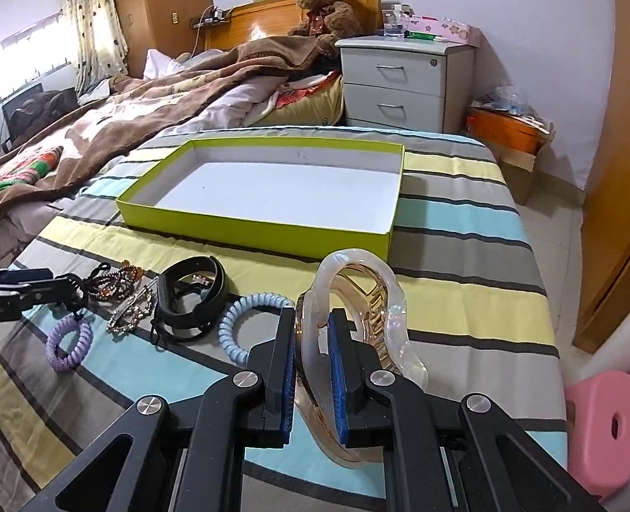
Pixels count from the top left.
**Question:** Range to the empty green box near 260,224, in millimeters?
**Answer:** 228 mm

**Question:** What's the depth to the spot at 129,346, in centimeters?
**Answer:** 19 cm

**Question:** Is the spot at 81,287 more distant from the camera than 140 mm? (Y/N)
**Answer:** Y

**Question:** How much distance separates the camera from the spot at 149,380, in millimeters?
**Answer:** 171 mm

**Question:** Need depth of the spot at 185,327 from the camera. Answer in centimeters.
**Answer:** 19 cm

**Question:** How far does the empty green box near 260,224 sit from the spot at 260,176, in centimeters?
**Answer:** 13 cm

